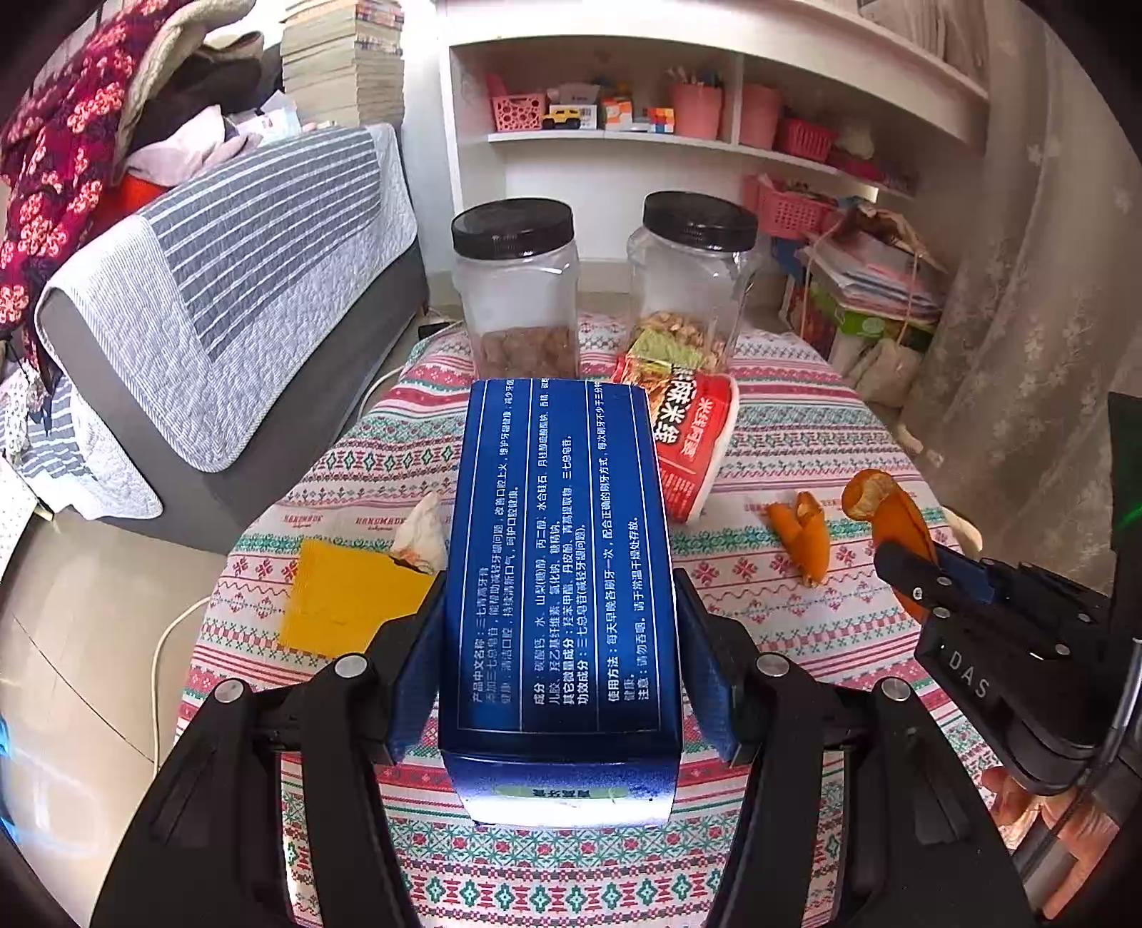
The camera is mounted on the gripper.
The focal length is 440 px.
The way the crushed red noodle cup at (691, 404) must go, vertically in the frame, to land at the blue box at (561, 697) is down.
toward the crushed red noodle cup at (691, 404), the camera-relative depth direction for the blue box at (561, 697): farther
